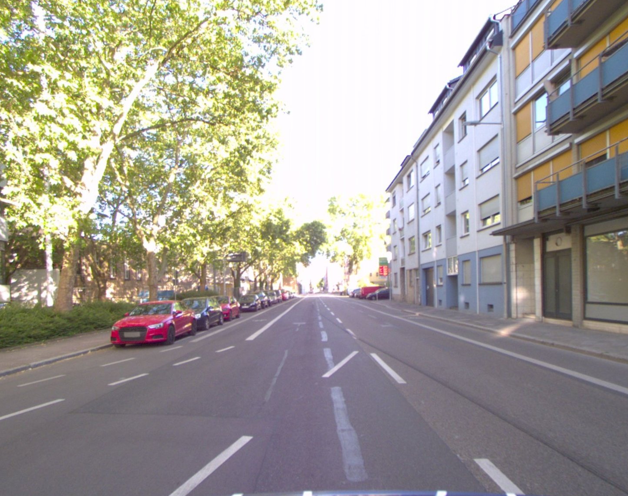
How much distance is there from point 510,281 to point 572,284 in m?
3.94

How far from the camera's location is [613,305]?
42.0 ft

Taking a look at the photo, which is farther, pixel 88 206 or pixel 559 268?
pixel 88 206

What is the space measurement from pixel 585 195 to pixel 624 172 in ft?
4.16

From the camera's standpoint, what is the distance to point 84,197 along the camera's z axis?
15286 mm

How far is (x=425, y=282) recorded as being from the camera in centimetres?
3205

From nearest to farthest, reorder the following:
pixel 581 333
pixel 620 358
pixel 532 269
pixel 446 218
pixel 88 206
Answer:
pixel 620 358, pixel 581 333, pixel 88 206, pixel 532 269, pixel 446 218

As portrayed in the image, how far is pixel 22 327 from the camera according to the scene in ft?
39.6

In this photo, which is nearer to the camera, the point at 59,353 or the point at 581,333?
the point at 59,353

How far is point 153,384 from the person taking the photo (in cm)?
721

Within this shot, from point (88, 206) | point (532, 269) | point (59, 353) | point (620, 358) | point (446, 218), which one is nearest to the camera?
point (620, 358)

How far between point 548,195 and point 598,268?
2993 millimetres

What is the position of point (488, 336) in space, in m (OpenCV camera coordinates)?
(5.99, 3.12, 13.45)

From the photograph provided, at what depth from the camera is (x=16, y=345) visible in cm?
1121

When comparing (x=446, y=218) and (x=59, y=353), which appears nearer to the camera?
(x=59, y=353)

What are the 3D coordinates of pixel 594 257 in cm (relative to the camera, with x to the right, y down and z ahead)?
(903, 38, 1293)

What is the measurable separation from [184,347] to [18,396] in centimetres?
563

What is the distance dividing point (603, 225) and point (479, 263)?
8865 millimetres

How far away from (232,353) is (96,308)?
1110 centimetres

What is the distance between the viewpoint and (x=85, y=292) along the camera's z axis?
41058 millimetres

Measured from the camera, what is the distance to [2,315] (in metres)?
12.1

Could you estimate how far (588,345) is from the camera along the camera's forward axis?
10244 millimetres

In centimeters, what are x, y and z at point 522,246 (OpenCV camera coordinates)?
(885, 5, 1706)
